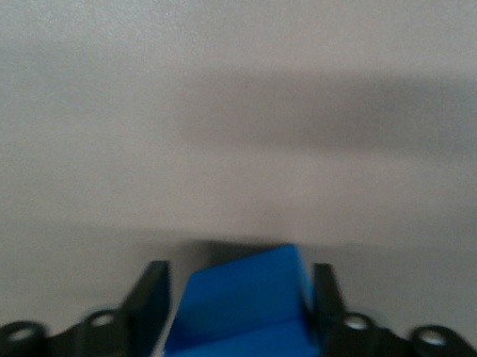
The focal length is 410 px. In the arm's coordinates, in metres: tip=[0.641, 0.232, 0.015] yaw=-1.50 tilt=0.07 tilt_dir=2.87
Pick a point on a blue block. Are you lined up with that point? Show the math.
Blue block: at (238, 326)
Where the gripper would land: (243, 284)
Offset right in the image ≈ 0.001 m
Offset up in the image ≈ 0.003 m
Image right, in the arm's axes = (cos(yaw), sin(yaw)) = (cos(-1.50), sin(-1.50)) = (0.071, -0.997)
Image up, in the arm's axes = (-sin(yaw), cos(yaw)) = (0.997, 0.071)
Move = offset right * image right + offset up * image up = 0.001 * (0.071, -0.997) + 0.003 * (0.997, 0.071) = (0.003, -0.001) m
Goal = tip + move = (0.641, 0.232) + (0.003, -0.001) = (0.644, 0.231) m
Length of the move = sqrt(0.003^2 + (-0.001)^2) = 0.003 m
Lined up (within 0.02 m)? 0.003 < 0.02, so yes
